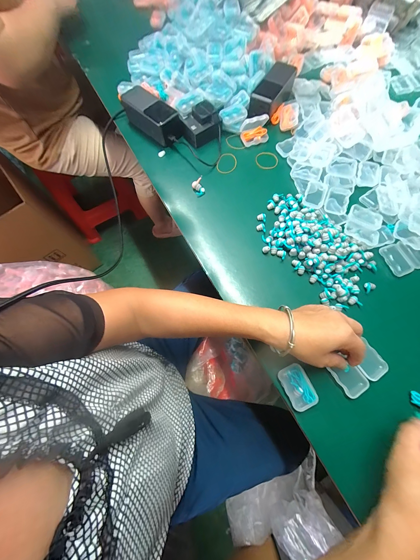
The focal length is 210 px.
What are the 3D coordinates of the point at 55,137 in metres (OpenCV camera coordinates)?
(-0.480, -0.442, 0.642)

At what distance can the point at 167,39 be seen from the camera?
478 millimetres

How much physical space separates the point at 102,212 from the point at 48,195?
0.374 metres

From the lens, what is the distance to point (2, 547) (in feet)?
0.406

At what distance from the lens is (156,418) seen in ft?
0.993

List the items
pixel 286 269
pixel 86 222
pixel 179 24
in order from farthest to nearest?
pixel 86 222 > pixel 179 24 > pixel 286 269

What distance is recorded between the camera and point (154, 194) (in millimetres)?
861

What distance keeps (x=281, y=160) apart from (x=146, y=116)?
0.283m

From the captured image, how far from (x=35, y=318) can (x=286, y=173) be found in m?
0.460

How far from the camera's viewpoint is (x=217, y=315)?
10.38 inches

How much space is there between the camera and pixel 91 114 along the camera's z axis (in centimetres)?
74.7

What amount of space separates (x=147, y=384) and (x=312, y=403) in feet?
0.771

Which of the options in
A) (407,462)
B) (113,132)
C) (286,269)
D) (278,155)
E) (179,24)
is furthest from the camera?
(113,132)

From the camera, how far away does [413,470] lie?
0.673 ft

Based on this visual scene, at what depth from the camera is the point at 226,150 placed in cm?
43.7

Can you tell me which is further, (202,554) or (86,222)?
(86,222)

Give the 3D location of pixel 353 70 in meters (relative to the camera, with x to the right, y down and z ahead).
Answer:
(0.326, -0.477, 0.471)

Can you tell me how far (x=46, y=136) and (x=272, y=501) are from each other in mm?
1422

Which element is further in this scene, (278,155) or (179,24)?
(179,24)

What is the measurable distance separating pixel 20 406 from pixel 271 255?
1.150 feet

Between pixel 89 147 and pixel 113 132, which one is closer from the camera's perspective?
pixel 89 147

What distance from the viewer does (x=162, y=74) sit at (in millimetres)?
464

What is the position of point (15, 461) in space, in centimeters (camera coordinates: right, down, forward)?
(-13.4, 12.5, 14.2)
